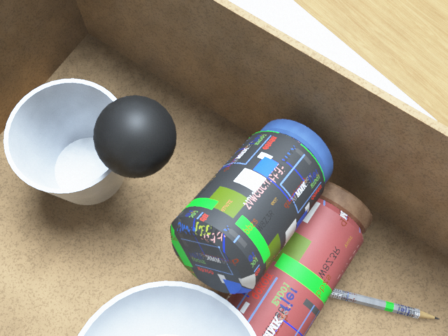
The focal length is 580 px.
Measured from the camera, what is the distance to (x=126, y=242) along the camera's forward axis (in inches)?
18.92

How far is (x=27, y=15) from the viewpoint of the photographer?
450mm

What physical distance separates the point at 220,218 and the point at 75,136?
209 mm

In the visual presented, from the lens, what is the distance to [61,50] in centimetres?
52.1

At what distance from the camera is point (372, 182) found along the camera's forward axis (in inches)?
17.65

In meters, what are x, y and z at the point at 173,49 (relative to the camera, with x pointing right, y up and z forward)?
(-0.040, 0.095, 0.461)

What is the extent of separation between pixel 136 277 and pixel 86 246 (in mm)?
50

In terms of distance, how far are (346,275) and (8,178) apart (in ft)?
0.980

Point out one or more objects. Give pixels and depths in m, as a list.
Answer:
- ball (134,136): 0.368 m
- jar (306,267): 0.406 m

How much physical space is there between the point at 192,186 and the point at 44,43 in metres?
0.176

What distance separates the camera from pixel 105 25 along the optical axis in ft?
1.656

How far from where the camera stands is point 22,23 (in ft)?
1.477

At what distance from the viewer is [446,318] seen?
0.464 meters

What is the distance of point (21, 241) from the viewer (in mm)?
480

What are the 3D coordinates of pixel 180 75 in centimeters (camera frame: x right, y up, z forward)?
(-3.8, 8.0, 49.8)

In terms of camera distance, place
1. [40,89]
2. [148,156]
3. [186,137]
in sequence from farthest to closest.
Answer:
[186,137] → [40,89] → [148,156]

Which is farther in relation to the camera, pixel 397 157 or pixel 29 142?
pixel 29 142

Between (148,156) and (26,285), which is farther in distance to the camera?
(26,285)
